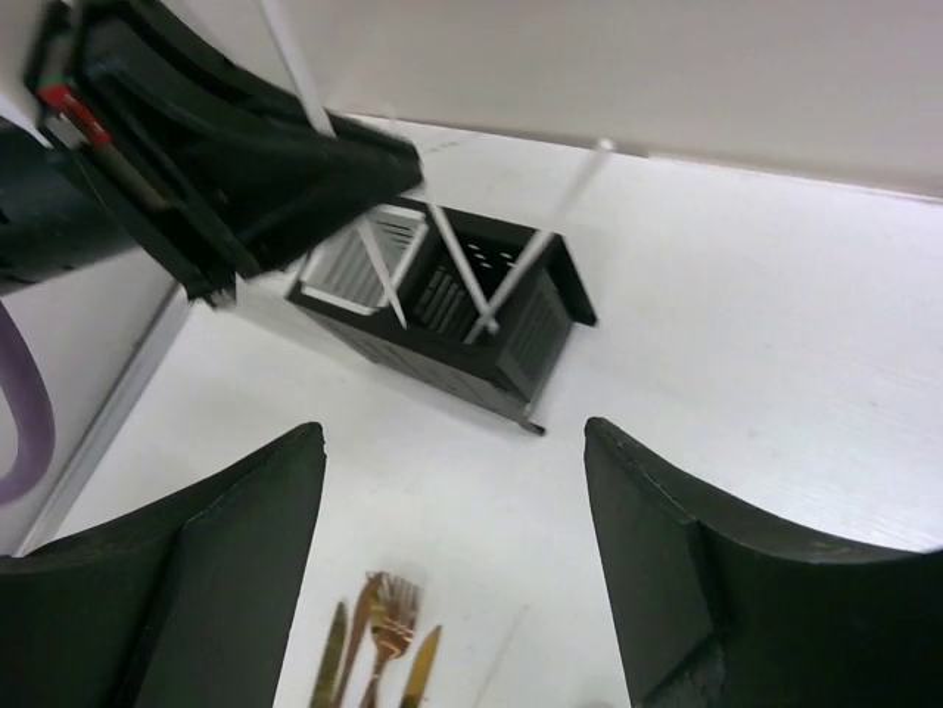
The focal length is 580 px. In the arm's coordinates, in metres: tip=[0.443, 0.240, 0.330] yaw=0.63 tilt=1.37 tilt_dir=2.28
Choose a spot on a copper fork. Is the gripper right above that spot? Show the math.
Copper fork: at (394, 612)
Spot straight below the gripper: (623, 576)
Error right in the image ≈ -0.178 m
Error up in the image ≈ -0.018 m
Image right, in the arm's axes = (cos(yaw), sin(yaw)) = (cos(0.63), sin(0.63)) = (0.808, 0.589)
Image up, in the arm's axes = (-sin(yaw), cos(yaw)) = (-0.589, 0.808)
Move = error right * image right + error up * image up = -0.178 * (0.808, 0.589) + (-0.018) * (-0.589, 0.808) = (-0.133, -0.119) m
New position = tip + move = (0.443, 0.240) + (-0.133, -0.119) = (0.310, 0.121) m
Distance to move = sqrt((-0.133)^2 + (-0.119)^2) = 0.178 m
Lined up (within 0.02 m)? 0.178 >= 0.02, so no
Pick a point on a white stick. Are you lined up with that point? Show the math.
White stick: at (541, 236)
Spot straight below the gripper: (623, 576)
Error right in the image ≈ -0.006 m
Error up in the image ≈ 0.177 m
Image right, in the arm's axes = (cos(yaw), sin(yaw)) = (cos(0.63), sin(0.63)) = (0.808, 0.589)
Image up, in the arm's axes = (-sin(yaw), cos(yaw)) = (-0.589, 0.808)
Move = error right * image right + error up * image up = -0.006 * (0.808, 0.589) + 0.177 * (-0.589, 0.808) = (-0.109, 0.139) m
New position = tip + move = (0.443, 0.240) + (-0.109, 0.139) = (0.334, 0.379) m
Distance to move = sqrt((-0.109)^2 + 0.139^2) = 0.177 m
Lined up (within 0.02 m)? 0.177 >= 0.02, so no
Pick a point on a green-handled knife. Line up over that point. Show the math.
Green-handled knife: at (326, 685)
Spot straight below the gripper: (623, 576)
Error right in the image ≈ -0.235 m
Error up in the image ≈ -0.068 m
Image right, in the arm's axes = (cos(yaw), sin(yaw)) = (cos(0.63), sin(0.63)) = (0.808, 0.589)
Image up, in the arm's axes = (-sin(yaw), cos(yaw)) = (-0.589, 0.808)
Move = error right * image right + error up * image up = -0.235 * (0.808, 0.589) + (-0.068) * (-0.589, 0.808) = (-0.150, -0.193) m
New position = tip + move = (0.443, 0.240) + (-0.150, -0.193) = (0.293, 0.047) m
Distance to move = sqrt((-0.150)^2 + (-0.193)^2) = 0.244 m
Lined up before the move (within 0.02 m)? 0.244 >= 0.02, so no
